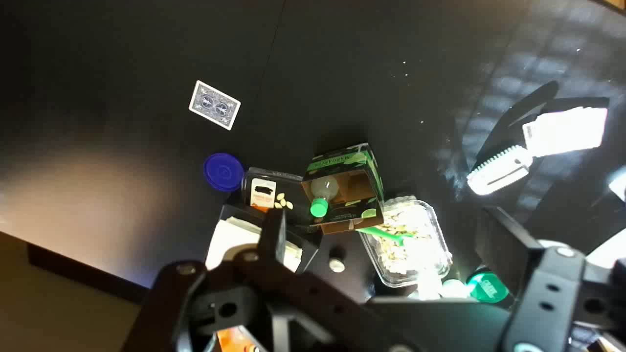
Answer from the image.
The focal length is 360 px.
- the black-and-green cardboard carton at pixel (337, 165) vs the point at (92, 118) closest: black-and-green cardboard carton at pixel (337, 165)
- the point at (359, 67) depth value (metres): 0.611
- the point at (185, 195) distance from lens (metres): 0.807
